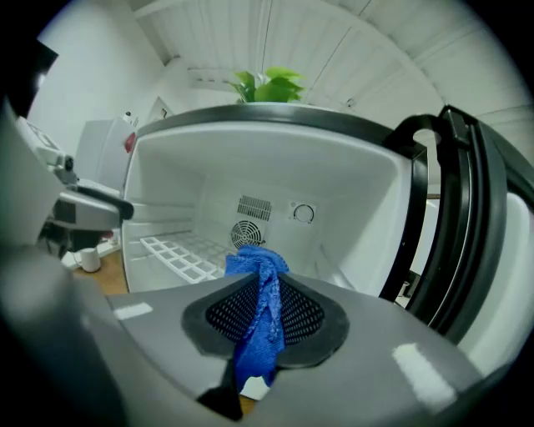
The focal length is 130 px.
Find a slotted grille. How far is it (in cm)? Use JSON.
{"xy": [256, 208], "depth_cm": 31.3}
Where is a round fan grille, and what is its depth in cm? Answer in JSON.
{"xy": [245, 232], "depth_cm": 30.5}
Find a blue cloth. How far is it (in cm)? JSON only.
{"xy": [249, 260], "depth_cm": 12.1}
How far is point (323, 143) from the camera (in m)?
0.083
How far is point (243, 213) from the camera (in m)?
0.321
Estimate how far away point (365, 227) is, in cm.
10.1
